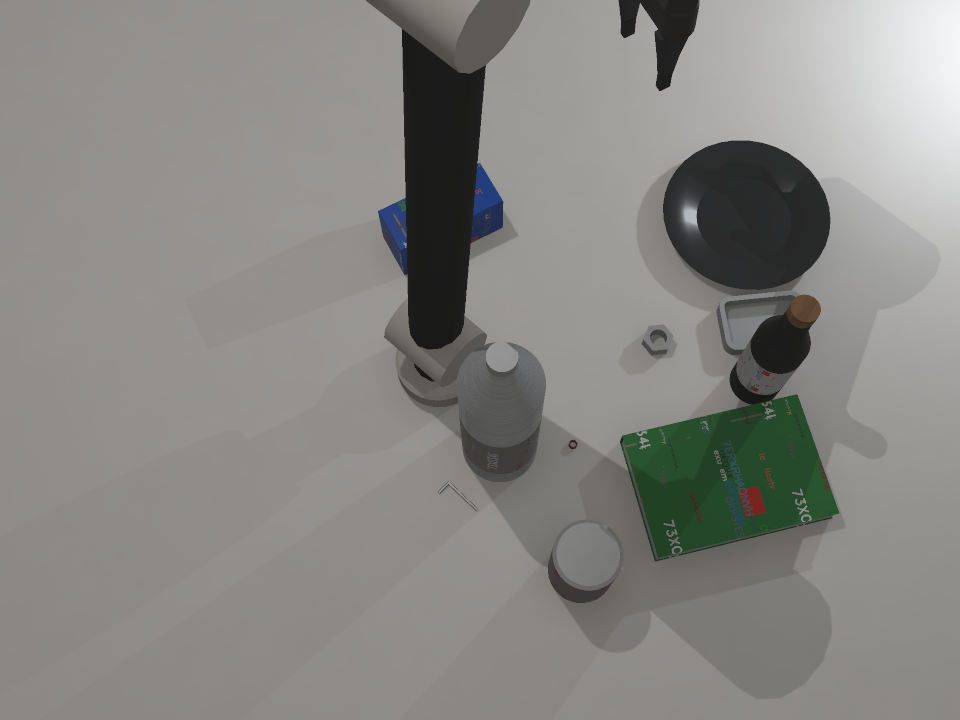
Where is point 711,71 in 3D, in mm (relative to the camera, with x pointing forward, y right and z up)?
(1481, 308, 384)

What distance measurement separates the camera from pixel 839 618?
124.1cm

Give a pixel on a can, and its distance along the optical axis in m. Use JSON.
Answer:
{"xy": [585, 561], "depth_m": 1.155}

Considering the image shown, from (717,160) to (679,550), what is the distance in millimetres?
507

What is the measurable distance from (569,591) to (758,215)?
0.545 meters

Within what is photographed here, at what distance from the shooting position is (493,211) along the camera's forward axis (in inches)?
53.16

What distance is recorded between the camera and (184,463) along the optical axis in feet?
4.291

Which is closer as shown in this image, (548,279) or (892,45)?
(548,279)

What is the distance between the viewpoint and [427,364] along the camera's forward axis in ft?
3.983

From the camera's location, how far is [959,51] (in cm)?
148.8

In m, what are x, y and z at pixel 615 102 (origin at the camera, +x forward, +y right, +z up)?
(1.466, 0.179, 0.339)

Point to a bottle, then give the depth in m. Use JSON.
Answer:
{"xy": [500, 409], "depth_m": 1.062}

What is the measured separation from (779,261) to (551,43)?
0.427 meters

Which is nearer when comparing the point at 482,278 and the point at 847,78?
the point at 482,278

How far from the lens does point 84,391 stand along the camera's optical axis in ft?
4.393

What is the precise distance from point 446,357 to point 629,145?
43.5cm

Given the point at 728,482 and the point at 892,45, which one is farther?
the point at 892,45

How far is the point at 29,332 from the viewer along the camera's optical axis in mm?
1365

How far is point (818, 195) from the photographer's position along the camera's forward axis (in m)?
1.398
